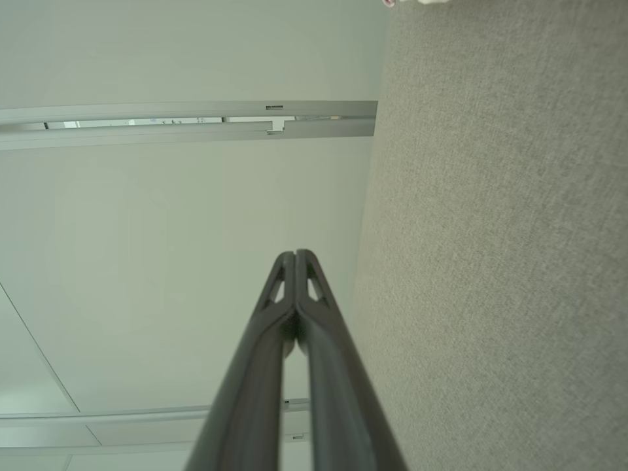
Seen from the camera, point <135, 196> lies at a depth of 54.7 cm.
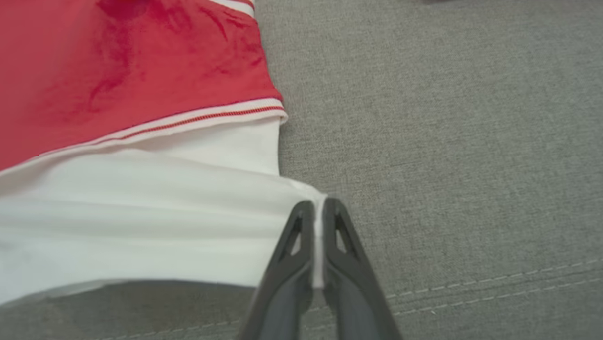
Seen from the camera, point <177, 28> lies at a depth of 21.4 cm.
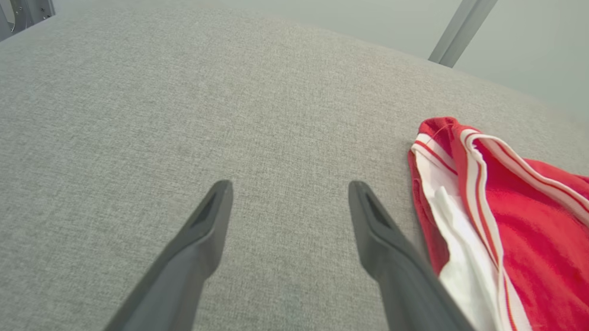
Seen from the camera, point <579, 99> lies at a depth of 77.5 cm.
